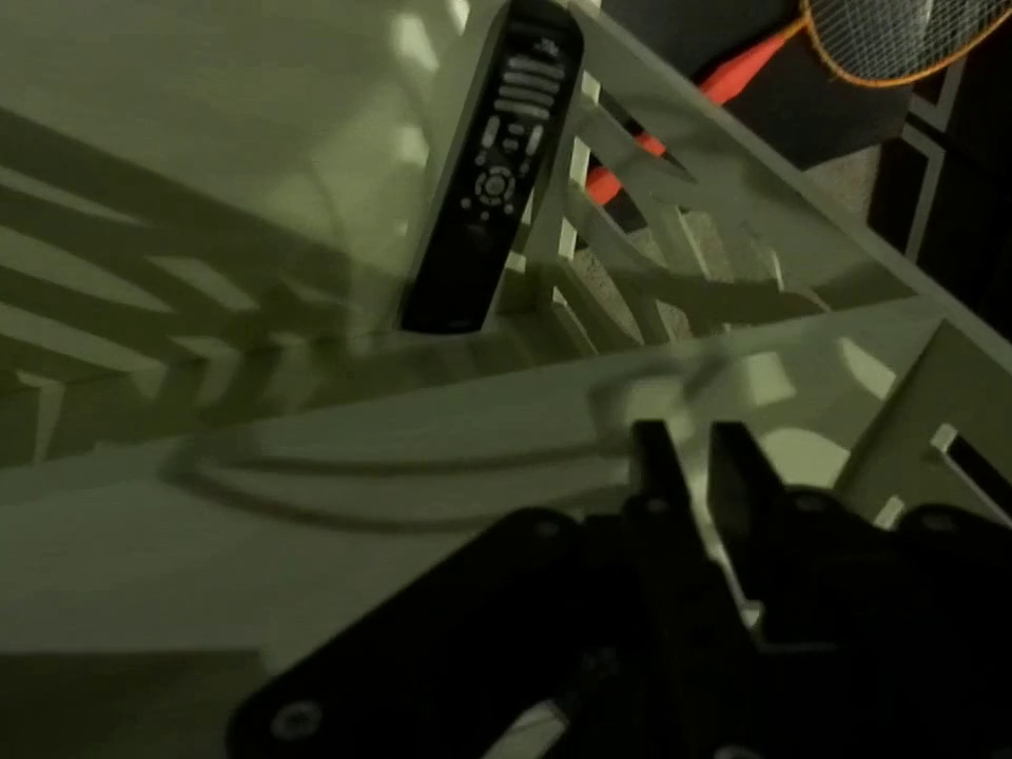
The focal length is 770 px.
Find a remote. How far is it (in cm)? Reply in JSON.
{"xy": [495, 170], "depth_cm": 48.5}
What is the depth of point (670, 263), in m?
0.409
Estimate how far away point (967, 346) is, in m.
0.250
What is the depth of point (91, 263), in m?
0.449
